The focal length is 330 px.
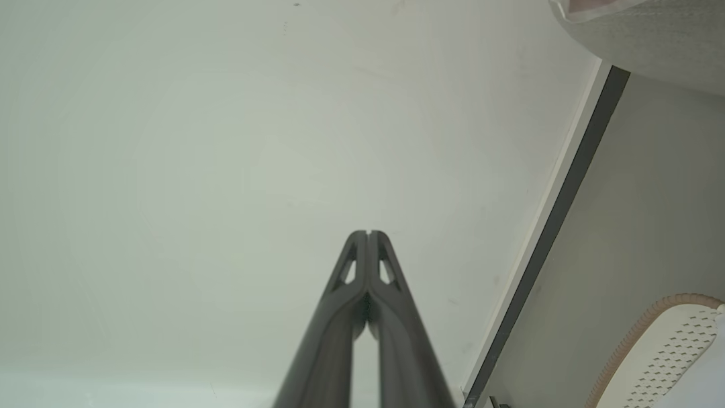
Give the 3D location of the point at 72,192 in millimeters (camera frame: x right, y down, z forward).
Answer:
(-587, -23, 656)

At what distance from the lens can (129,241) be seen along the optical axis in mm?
717

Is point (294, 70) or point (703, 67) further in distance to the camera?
point (294, 70)

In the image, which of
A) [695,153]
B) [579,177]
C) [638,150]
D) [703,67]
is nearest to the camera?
[703,67]

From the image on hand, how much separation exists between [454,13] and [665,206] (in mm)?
459

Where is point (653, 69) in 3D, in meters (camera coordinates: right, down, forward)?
(0.237, -0.110, 0.254)

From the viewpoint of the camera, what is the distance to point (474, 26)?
54.0cm

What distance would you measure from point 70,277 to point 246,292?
0.409 meters

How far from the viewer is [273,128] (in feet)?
1.999

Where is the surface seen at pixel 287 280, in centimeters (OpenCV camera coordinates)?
(-18.2, 18.3, 78.4)

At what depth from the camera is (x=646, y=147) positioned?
1.758ft

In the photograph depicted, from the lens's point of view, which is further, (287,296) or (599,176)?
(287,296)

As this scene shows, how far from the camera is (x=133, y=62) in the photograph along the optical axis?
0.550 m

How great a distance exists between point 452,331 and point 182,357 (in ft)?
2.497

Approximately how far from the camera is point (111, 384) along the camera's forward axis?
948 mm

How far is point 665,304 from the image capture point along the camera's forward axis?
33.3cm

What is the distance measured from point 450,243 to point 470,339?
35.6cm

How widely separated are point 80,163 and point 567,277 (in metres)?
1.026

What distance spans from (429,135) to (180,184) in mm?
499

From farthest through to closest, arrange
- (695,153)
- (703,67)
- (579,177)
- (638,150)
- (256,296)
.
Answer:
1. (256,296)
2. (579,177)
3. (638,150)
4. (695,153)
5. (703,67)

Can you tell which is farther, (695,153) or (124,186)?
(124,186)

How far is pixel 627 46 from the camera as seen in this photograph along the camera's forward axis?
0.830 ft

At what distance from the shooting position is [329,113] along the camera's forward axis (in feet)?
1.969
